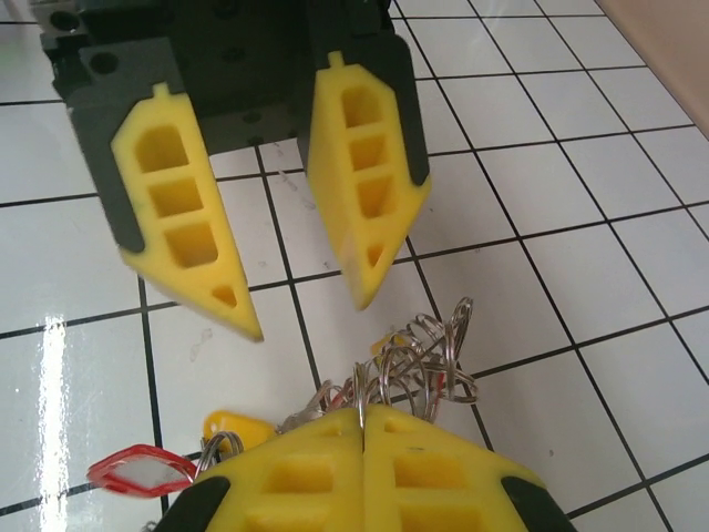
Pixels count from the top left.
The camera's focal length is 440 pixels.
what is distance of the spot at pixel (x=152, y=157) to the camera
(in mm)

Maybe 108 mm.

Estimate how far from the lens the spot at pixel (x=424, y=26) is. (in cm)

49.6 cm from the camera.

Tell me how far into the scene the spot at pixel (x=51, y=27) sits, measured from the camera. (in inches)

The depth is 4.2 in.

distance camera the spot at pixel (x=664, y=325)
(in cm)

That's 36.1 cm.

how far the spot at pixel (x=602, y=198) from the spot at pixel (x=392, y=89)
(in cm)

37.7 cm or so.

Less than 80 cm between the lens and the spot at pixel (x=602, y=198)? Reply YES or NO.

YES

